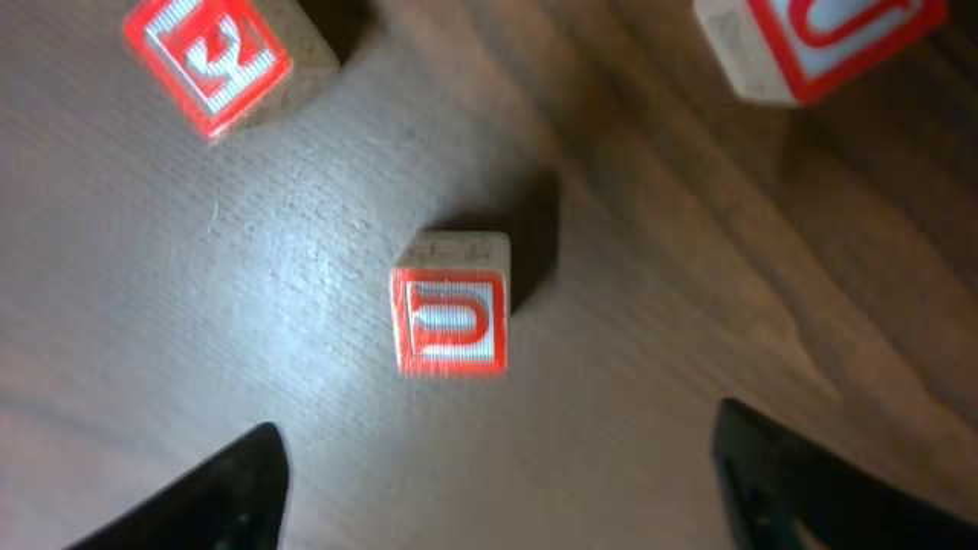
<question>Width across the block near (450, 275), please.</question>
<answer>Close to 3.0 cm.</answer>
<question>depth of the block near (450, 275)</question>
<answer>About 12.4 cm.</answer>
